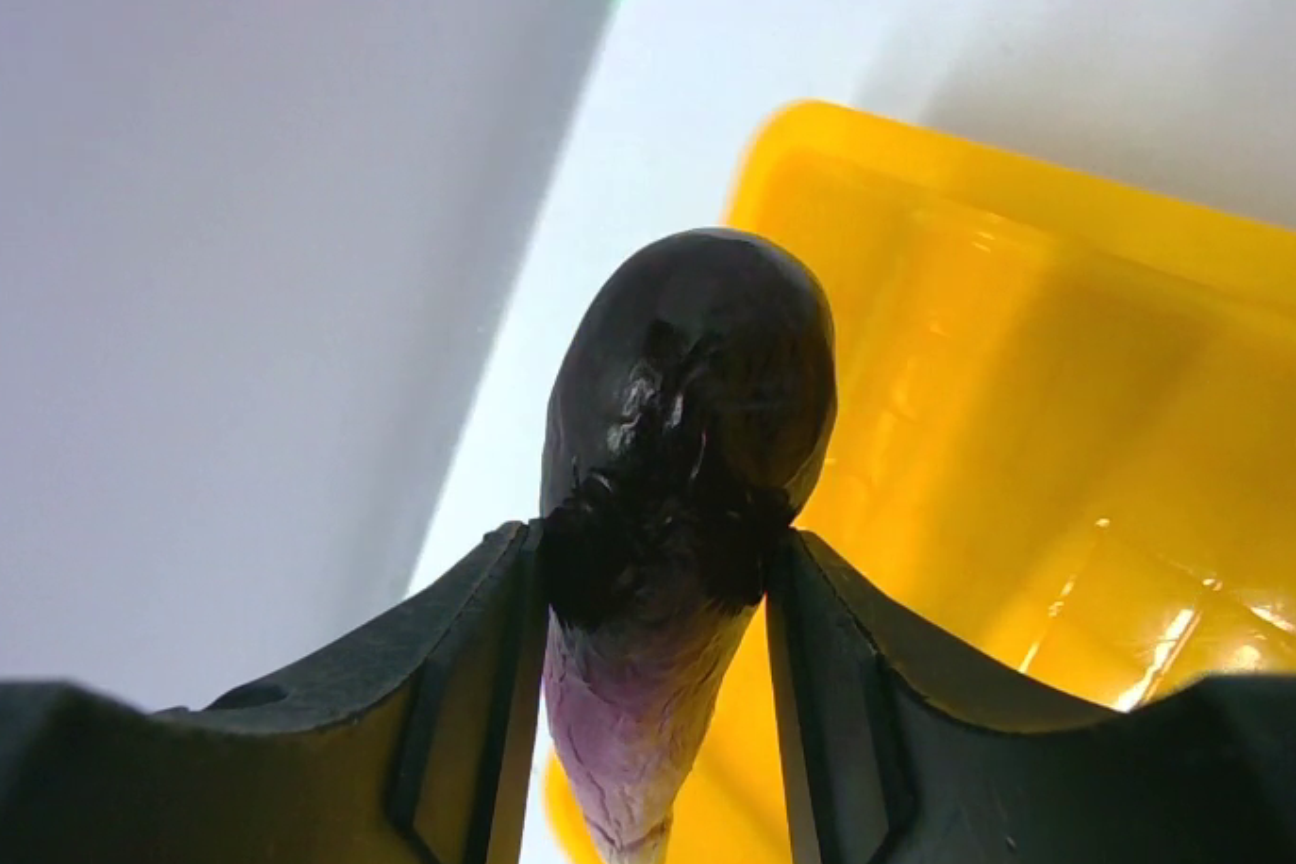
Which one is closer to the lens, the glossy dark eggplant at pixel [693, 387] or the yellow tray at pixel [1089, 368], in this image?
the glossy dark eggplant
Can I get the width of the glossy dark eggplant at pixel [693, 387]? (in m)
about 0.039m
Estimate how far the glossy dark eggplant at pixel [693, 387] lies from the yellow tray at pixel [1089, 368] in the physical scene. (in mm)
about 143mm
